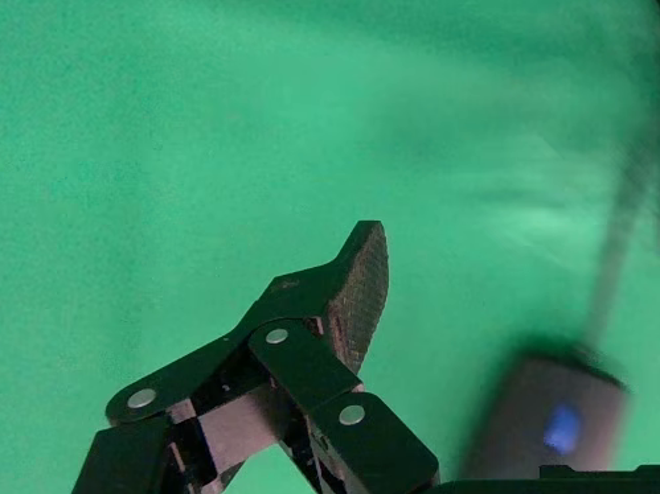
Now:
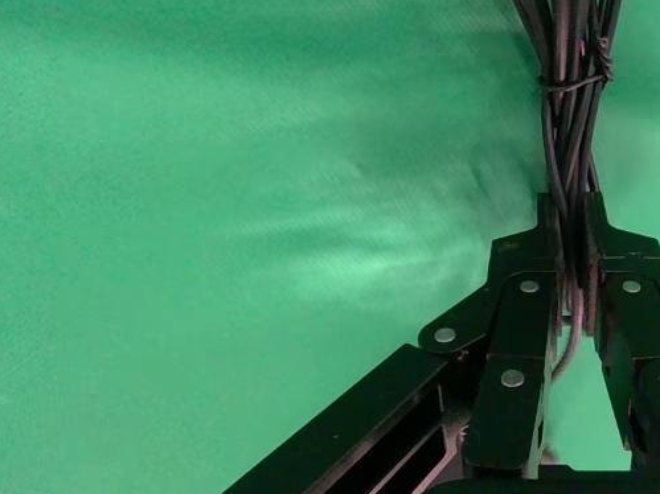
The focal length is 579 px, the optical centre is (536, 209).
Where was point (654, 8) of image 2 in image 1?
out of view
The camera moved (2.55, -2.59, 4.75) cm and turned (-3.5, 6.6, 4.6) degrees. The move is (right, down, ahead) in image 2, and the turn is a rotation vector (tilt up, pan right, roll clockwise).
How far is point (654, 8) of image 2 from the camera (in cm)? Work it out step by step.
Match in image 1: out of view, so can't triangulate
Depth ≈ 16.5 cm
